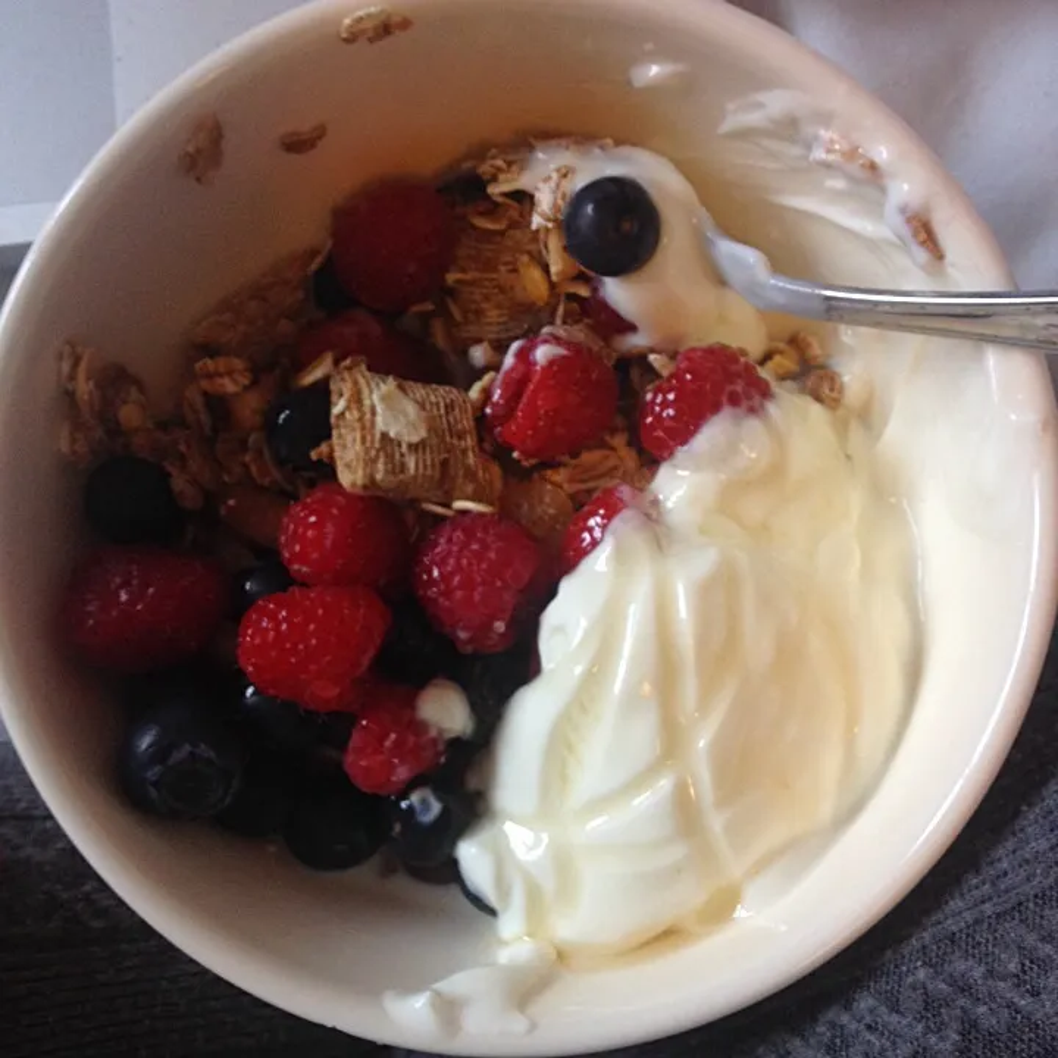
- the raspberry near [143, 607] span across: 0.7 in
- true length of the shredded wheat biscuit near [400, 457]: 1.0 in
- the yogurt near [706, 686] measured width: 2.0 in
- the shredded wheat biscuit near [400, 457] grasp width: 0.7 in
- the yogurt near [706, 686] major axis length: 3.3 in
